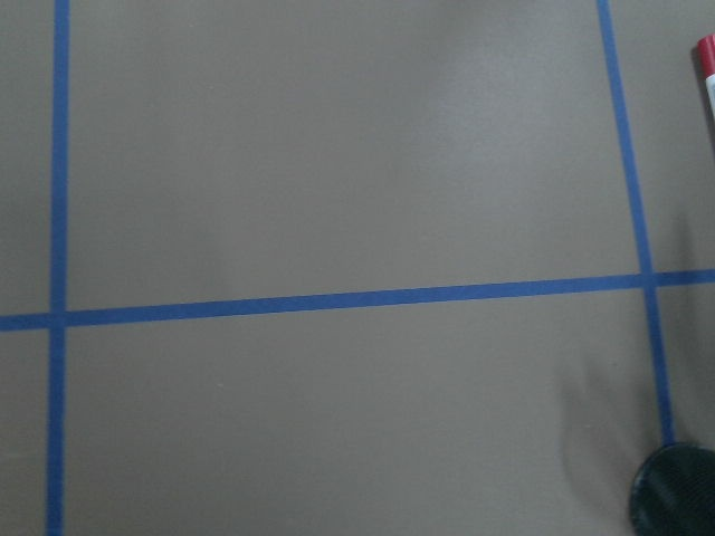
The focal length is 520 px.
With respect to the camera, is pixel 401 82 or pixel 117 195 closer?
pixel 117 195

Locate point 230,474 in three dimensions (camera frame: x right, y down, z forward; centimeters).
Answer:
(-8.0, 12.9, 32.8)

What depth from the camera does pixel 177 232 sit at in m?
0.345

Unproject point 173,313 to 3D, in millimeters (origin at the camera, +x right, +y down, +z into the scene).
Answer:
(-120, 28, 338)

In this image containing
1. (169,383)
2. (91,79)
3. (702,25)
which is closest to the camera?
(169,383)

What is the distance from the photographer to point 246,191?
13.93 inches

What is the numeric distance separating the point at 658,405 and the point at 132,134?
16.10 inches

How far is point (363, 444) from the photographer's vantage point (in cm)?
33.8

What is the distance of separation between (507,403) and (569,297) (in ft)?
0.286

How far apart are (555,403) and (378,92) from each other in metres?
0.252

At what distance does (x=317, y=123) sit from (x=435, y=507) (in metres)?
0.271

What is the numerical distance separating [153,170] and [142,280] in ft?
0.247

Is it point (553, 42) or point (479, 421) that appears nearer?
point (479, 421)

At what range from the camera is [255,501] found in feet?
1.072

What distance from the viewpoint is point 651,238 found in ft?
1.245

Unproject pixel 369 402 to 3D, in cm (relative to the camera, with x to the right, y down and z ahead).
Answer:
(0.8, 8.7, 34.3)

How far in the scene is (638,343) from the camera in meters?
0.367

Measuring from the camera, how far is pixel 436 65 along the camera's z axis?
381 millimetres

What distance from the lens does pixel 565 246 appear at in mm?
372

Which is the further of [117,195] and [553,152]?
[553,152]

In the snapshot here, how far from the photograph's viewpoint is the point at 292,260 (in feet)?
1.150

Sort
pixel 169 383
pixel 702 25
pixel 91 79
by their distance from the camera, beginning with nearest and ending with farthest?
1. pixel 169 383
2. pixel 91 79
3. pixel 702 25
